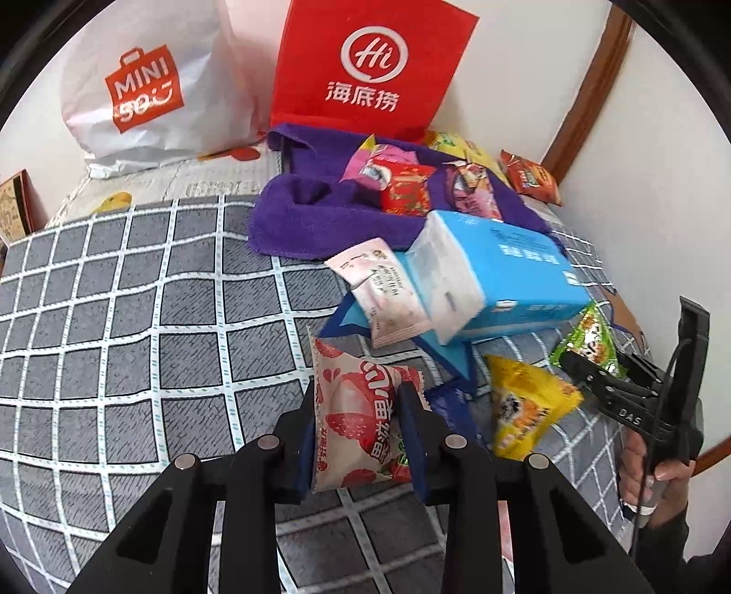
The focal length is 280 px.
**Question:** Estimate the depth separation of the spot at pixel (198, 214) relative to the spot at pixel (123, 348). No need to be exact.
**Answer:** 3 inches.

